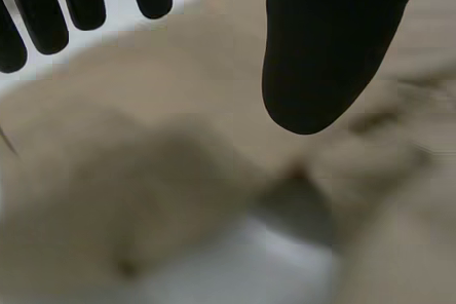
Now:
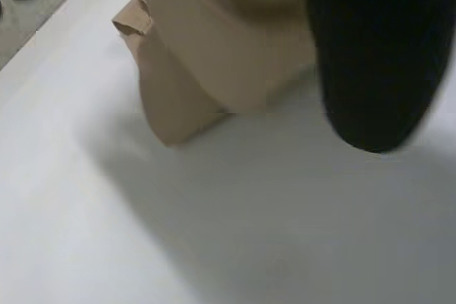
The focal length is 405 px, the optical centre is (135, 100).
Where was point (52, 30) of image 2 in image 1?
out of view
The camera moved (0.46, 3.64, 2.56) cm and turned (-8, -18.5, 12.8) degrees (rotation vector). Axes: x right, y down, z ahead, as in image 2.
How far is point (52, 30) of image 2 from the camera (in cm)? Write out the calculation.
Match in image 1: out of view, so can't triangulate
Depth by eye ≈ 53.2 cm
